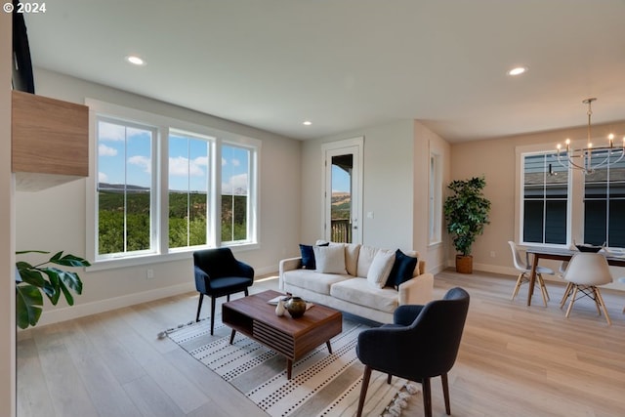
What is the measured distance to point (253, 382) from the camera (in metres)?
2.11

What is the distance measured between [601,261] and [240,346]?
4137mm

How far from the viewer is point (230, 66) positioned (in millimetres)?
2848

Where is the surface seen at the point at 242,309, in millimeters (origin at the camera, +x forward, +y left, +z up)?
(2588, 649, -935)

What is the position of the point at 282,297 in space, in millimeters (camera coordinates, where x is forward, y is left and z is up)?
(2736, 293, -874)

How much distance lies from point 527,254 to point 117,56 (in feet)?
18.4

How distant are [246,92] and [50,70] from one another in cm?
206

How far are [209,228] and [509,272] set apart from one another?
5705 millimetres

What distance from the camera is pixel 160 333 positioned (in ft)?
9.27

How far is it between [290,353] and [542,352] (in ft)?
7.75

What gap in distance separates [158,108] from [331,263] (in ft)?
10.4

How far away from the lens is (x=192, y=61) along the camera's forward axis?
2.74 m

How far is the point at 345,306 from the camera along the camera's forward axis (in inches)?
122

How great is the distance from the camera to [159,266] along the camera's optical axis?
3.89 m

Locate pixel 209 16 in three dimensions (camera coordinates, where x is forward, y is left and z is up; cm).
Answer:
(210, 78, 145)

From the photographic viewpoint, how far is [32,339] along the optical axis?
8.79ft

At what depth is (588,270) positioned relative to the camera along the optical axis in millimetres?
3287

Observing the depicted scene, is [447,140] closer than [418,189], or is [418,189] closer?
[418,189]

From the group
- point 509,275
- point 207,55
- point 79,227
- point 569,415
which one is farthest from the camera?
point 509,275

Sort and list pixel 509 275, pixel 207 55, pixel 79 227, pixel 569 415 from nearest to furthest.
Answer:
1. pixel 569 415
2. pixel 207 55
3. pixel 79 227
4. pixel 509 275

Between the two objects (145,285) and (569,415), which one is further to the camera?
(145,285)

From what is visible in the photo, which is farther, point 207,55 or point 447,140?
point 447,140

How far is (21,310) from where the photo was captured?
1.47 metres
